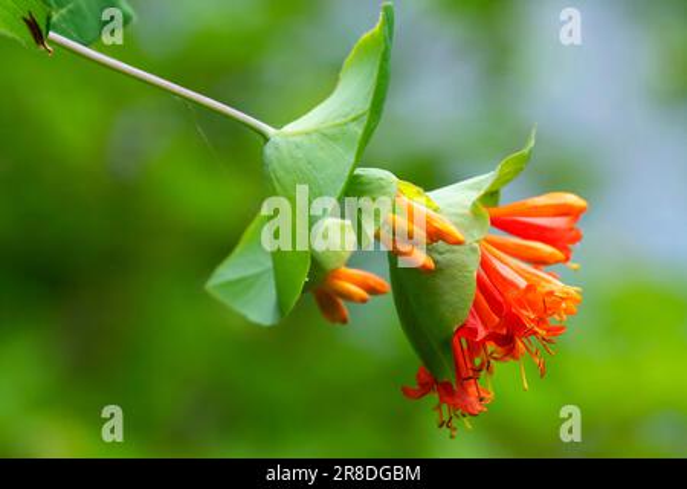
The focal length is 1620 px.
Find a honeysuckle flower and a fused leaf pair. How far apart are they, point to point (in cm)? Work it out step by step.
Honeysuckle flower: at (510, 300), depth ~ 36.1 cm
Fused leaf pair: at (318, 170), depth ~ 34.8 cm
Offset across the image ~ 5.1 cm
Depth offset = 36.1 - 34.8 = 1.3 cm
Distance = sqrt(offset across the image**2 + depth offset**2) = sqrt(5.1**2 + 1.3**2) = 5.3 cm
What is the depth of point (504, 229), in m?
0.378
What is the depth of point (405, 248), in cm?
34.9
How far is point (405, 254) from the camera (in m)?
0.349
